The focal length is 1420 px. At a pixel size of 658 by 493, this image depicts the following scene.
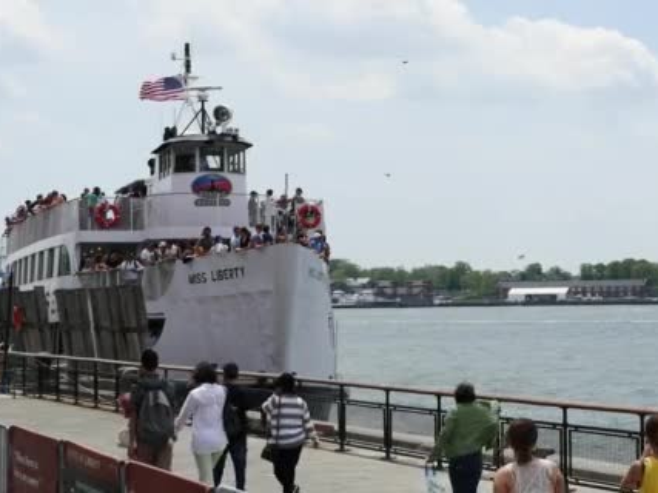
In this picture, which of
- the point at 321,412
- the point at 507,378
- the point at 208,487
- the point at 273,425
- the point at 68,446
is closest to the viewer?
the point at 208,487

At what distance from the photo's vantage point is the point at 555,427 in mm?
14484

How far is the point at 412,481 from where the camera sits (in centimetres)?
1526

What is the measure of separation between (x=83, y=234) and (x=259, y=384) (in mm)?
19507

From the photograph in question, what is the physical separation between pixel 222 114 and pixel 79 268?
5.96 m

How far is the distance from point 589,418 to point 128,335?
13.3 meters

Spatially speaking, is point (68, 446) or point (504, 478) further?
point (68, 446)

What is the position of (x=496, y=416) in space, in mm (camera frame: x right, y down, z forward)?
(1343, 1363, 11308)

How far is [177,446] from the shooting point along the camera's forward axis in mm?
18684

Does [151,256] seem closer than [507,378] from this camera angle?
Yes

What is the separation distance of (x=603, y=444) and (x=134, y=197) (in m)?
25.5

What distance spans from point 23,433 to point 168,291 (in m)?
22.8

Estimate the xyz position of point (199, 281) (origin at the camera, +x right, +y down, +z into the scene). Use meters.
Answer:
(-3.03, 0.81, 33.39)

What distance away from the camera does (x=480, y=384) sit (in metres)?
62.2

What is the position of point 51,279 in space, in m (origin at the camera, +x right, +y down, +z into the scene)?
(-8.05, 0.96, 41.53)

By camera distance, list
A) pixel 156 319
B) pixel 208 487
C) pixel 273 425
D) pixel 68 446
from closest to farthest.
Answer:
pixel 208 487 < pixel 68 446 < pixel 273 425 < pixel 156 319

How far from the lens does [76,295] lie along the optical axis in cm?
3596

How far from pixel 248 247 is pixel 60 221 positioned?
982 centimetres

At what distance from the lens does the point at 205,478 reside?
494 inches

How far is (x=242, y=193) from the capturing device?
38.8 m

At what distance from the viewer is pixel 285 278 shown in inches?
1235

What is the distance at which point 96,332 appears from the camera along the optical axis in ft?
113
